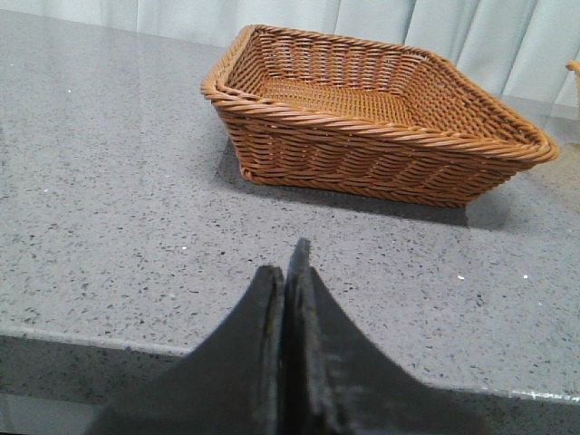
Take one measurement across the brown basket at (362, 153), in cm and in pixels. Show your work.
Actual span ≈ 23.3 cm
Opposite edges: (205, 97), (553, 141)
Span in the image = √((553 − 205)² + (141 − 97)²) = 351 px
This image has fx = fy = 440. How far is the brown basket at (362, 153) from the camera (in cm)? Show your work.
Depth = focal length × actual span ÷ span in the image = 440 × 23.3 ÷ 351 = 29.2 cm
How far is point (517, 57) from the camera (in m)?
0.745
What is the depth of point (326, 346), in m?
0.075
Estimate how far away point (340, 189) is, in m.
0.325
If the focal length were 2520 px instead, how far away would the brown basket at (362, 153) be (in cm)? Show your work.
Depth = focal length × actual span ÷ span in the image = 2520 × 23.3 ÷ 351 = 167.3 cm
